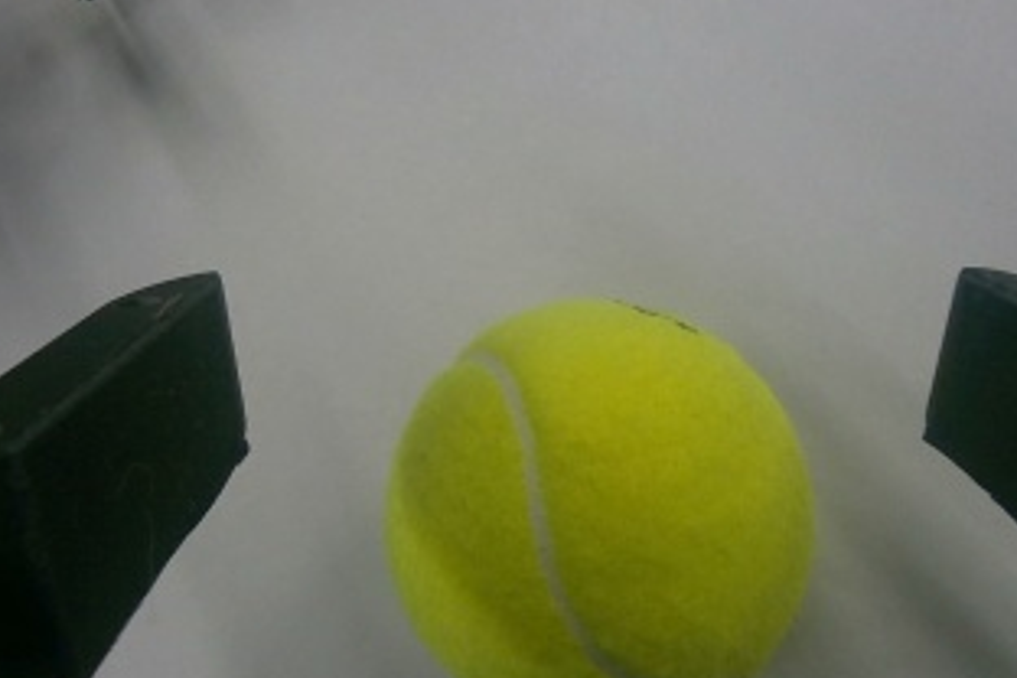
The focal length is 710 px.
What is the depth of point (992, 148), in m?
0.146
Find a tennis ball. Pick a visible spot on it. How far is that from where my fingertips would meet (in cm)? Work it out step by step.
Where the fingertips would meet: pixel (588, 363), depth: about 11.2 cm
Tennis ball: pixel (598, 510), depth: about 8.6 cm
Forward = object depth - fingertip depth = 8.6 - 11.2 = -2.6 cm
Right of the fingertips: about -0.1 cm
Down from the fingertips: about 1.6 cm
Total distance = sqrt(forward^2 + right^2 + down^2) = sqrt((-2.6)^2 + (-0.1)^2 + 1.6^2) = 3.1 cm
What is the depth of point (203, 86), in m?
0.247
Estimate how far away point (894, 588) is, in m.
0.124
